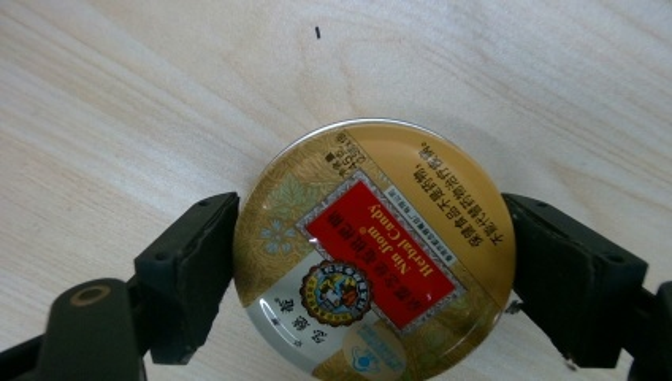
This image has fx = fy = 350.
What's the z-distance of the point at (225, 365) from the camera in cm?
Looks like 12.0 cm.
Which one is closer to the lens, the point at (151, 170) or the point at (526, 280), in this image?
the point at (526, 280)
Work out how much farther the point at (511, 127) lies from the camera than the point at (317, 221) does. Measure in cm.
Roughly 2.9 cm.
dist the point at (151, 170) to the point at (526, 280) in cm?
It's about 10.8 cm.
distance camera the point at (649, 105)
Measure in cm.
The depth is 9.7 cm.
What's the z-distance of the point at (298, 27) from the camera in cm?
Close to 9.7 cm.
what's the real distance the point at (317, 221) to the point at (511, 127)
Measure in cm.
6.7 cm or so.
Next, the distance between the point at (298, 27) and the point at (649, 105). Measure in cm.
My estimate is 10.2 cm.
